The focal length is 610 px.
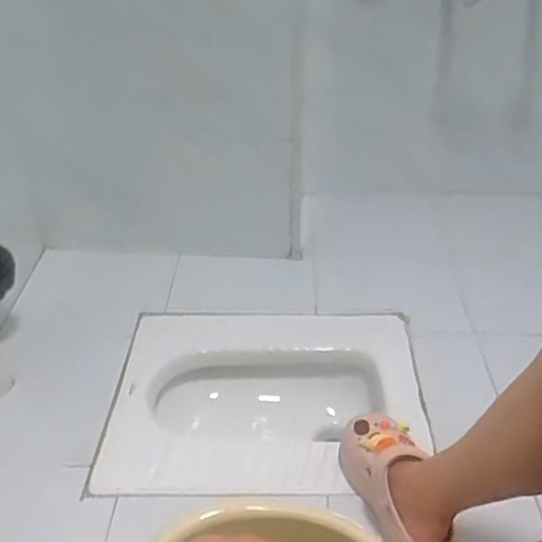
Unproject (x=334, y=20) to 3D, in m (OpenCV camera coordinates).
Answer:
(0.147, -0.566, 1.424)

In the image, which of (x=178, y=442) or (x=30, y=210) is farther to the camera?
(x=30, y=210)

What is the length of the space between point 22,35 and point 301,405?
114.7 cm

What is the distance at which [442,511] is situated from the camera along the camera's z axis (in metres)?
0.71

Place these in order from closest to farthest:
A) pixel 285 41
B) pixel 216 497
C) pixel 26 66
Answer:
pixel 216 497
pixel 285 41
pixel 26 66

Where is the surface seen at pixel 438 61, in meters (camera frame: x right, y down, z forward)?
(0.413, -0.509, 1.509)

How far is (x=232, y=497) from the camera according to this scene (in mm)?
868

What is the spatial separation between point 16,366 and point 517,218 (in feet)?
4.74

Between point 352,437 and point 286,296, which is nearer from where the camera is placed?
point 352,437

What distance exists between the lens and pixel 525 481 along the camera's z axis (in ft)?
1.96

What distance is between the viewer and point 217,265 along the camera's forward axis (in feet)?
5.40

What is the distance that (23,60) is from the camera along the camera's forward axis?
5.301 ft

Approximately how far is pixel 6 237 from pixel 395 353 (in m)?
0.96

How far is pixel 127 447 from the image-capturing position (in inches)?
37.69

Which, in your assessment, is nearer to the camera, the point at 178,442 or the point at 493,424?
the point at 493,424

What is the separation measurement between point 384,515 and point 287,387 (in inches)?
16.16

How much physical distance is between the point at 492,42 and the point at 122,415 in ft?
3.69

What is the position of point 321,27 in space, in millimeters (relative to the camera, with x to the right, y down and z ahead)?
(118, -551, 1429)

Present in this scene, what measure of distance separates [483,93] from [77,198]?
1053 mm

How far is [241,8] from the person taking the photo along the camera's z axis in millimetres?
1343

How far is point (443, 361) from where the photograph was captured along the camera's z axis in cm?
112.0

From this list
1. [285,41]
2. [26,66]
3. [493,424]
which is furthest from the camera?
[26,66]

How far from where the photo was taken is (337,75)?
1555 millimetres
